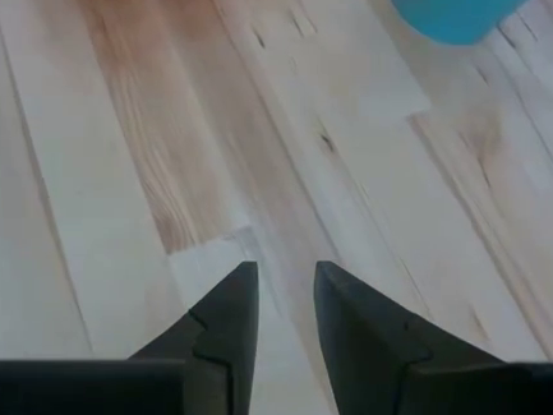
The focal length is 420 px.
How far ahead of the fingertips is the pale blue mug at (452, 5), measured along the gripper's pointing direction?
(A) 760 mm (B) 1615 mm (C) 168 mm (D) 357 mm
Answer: C
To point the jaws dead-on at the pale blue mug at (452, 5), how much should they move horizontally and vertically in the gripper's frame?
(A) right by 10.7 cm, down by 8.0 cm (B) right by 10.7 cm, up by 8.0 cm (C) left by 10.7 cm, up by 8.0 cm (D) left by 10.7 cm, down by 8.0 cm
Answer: B
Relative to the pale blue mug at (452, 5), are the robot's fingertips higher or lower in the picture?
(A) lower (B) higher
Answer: A
